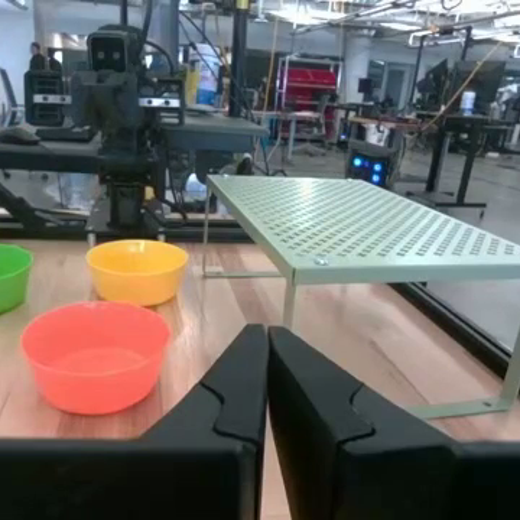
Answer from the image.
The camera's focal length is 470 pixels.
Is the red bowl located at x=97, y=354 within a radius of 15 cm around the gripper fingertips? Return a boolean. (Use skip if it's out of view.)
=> false
